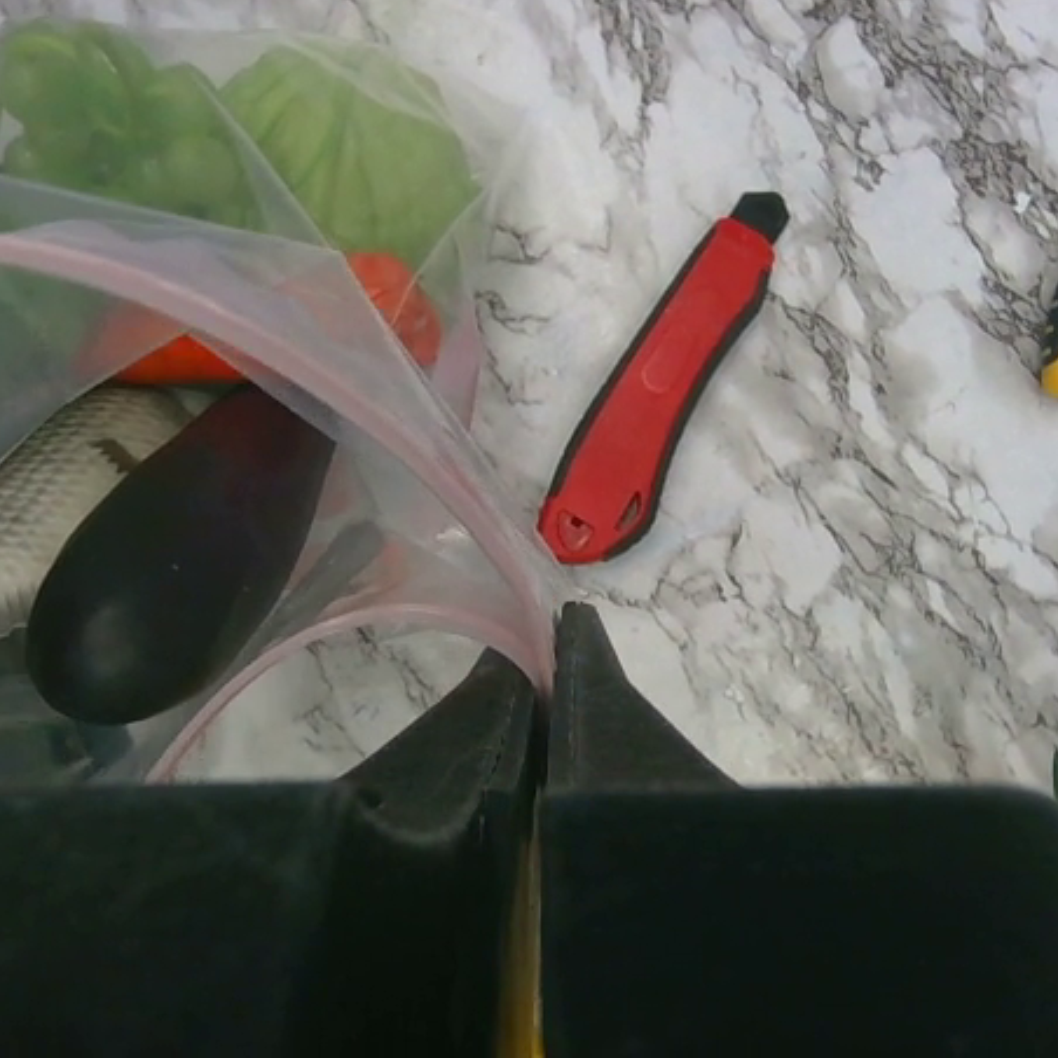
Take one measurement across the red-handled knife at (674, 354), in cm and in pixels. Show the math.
Real size ≈ 15.6 cm
Edge pixels: (568, 565), (755, 196)
Size in pixels = sqrt((755 - 568)^2 + (565 - 196)^2) = 414 px
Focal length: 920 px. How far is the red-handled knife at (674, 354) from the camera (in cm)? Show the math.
Distance from the camera = focal length * real size / size in pixels = 920 * 15.6 / 414 = 34.7 cm
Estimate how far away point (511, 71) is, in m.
0.36
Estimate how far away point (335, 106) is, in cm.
26.8
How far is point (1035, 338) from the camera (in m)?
0.34
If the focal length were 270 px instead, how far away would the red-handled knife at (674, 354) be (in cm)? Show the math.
Distance from the camera = focal length * real size / size in pixels = 270 * 15.6 / 414 = 10.2 cm
